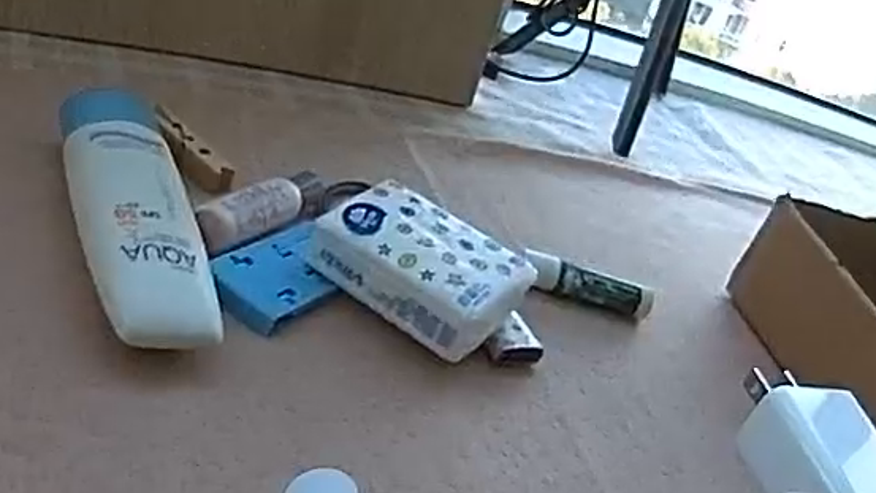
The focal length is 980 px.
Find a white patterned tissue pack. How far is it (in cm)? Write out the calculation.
Location: (409, 259)
Edge pixels: (338, 208), (502, 319)
Apparent span = sqrt((502 - 338)^2 + (319 - 208)^2) = 198 px
Physical span ≈ 7.6 cm
Distance = focal length * physical span / apparent span = 980 * 7.6 / 198 = 37.6 cm
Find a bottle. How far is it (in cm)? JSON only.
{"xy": [127, 195], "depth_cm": 34.5}
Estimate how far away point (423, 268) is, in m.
0.359
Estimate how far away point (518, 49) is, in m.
0.696
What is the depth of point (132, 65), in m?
0.497
